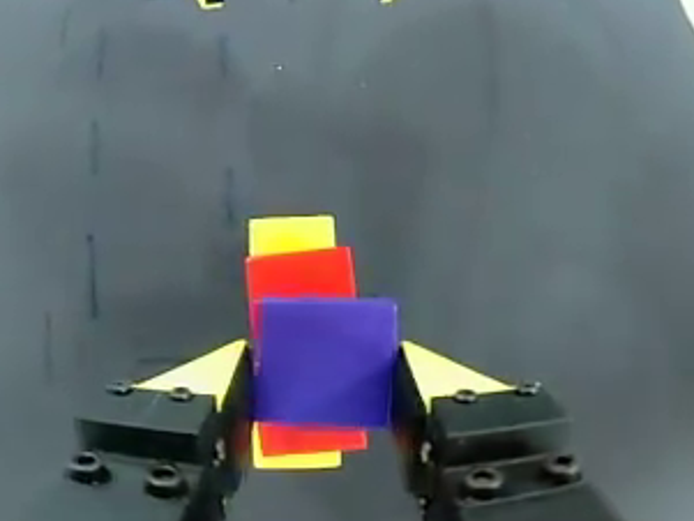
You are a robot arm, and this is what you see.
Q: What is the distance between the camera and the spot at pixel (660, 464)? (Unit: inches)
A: 10.2 inches
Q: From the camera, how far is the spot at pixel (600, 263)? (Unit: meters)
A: 0.272 meters
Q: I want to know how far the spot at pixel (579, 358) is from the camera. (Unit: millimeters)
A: 264 millimeters
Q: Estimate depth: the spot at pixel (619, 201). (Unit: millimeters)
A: 278 millimeters
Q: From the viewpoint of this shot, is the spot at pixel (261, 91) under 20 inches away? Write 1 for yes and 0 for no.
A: 1
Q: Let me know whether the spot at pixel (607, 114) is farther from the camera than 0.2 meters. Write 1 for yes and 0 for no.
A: 1
